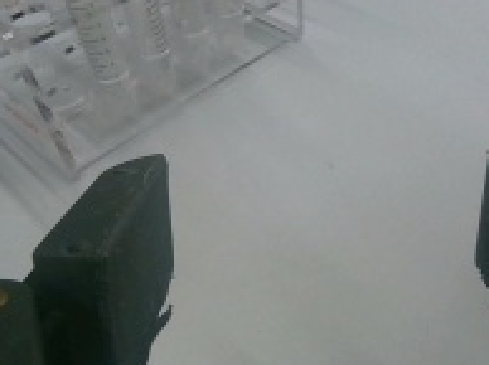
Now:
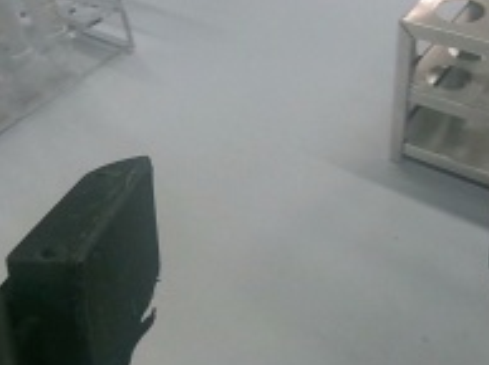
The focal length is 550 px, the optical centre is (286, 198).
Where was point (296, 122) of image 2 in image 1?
out of view
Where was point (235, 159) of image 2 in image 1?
[428, 180]
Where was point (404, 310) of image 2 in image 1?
out of view
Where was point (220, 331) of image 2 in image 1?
out of view
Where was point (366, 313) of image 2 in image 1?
out of view
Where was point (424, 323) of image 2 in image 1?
out of view
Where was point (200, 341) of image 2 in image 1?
out of view
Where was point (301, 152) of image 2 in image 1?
out of view
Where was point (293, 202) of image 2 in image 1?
out of view
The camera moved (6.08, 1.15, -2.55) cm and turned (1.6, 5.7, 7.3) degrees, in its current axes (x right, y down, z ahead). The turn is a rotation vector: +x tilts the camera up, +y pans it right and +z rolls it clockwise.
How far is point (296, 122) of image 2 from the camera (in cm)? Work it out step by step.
In image 1: out of view, so can't triangulate
Depth by eye: about 28.3 cm
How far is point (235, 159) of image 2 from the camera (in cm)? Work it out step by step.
In image 1: (428, 180)
Lens distortion: small
Without the rotation = (428, 180) rotated by (-1.6, -5.7, -7.3) degrees = (369, 181)
Disparity in x = 369 - 235 = 134 px
Pixels from centre = 369 - 286 = 83 px
Depth = (focal length * move right - pixels from centre * move ahead) / disparity = (550 * 6.08 - 83 * (-2.55)) / 134 = (3344 - (-211.65)) / 134 = 3555.65 / 134 = 26.5 cm
